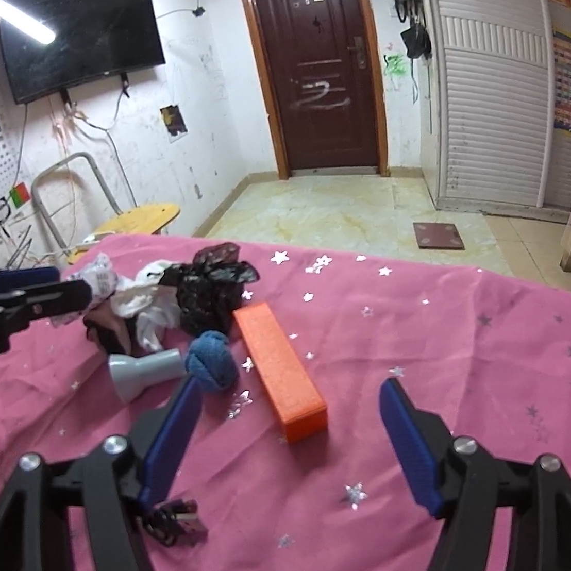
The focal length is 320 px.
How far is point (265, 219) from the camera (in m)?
2.016
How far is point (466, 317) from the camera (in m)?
0.194
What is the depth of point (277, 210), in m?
2.085
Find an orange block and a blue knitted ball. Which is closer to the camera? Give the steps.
Orange block: at (300, 407), depth ≈ 14.8 cm
Blue knitted ball: at (208, 361), depth ≈ 17.6 cm
Compare the depths: 14.8 < 17.6
Closer to the camera: orange block
